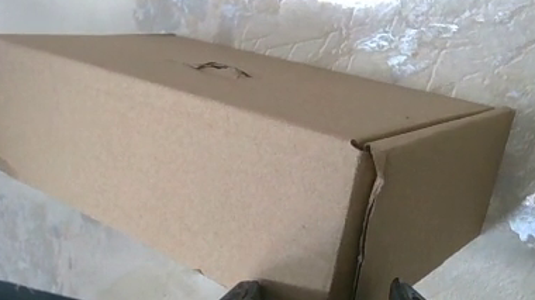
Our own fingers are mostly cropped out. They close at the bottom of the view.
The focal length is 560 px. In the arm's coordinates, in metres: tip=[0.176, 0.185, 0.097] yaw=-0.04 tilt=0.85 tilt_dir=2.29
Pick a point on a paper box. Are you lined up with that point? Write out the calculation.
Paper box: pixel (179, 162)
Where the gripper would land if lowered vertically: (325, 293)
Gap right in the image ≈ -0.047 m
Gap up in the image ≈ 0.032 m
Image right, in the arm's axes = (cos(yaw), sin(yaw)) = (cos(-0.04), sin(-0.04)) = (0.999, -0.040)
Image up, in the arm's axes = (-sin(yaw), cos(yaw)) = (0.040, 0.999)
Move = gap right · image right + gap up · image up = -0.047 · (0.999, -0.040) + 0.032 · (0.040, 0.999) = (-0.046, 0.034) m
Target = tip + move = (0.176, 0.185) + (-0.046, 0.034) = (0.130, 0.219) m
Length of the move = √((-0.046)² + 0.034²) = 0.057 m
Lined up (within 0.02 m)? 0.057 ≥ 0.02, so no
